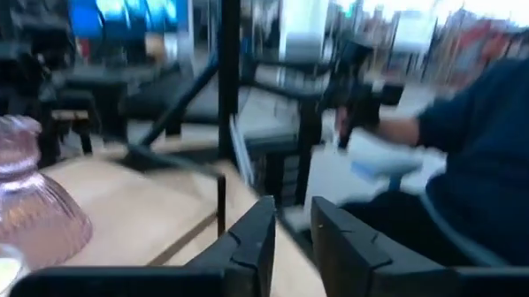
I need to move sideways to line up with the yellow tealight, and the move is 0.14 meters to the left.
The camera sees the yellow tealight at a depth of 0.14 meters.
